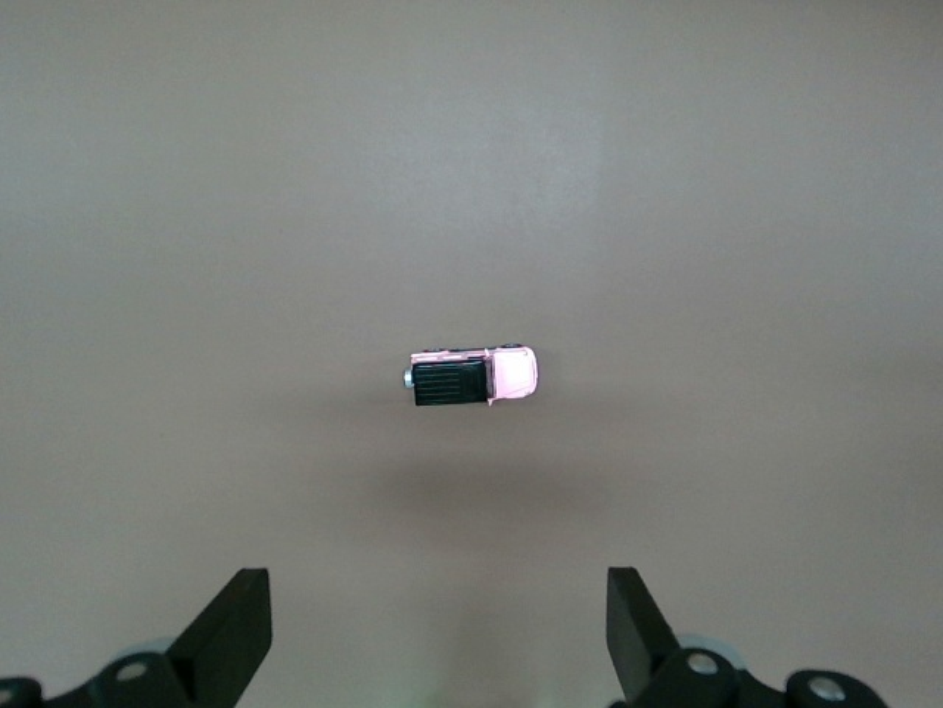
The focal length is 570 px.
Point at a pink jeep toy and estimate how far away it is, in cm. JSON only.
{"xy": [444, 376], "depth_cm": 54.9}
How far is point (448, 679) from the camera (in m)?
0.66
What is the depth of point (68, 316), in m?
0.59
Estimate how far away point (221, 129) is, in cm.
55.6
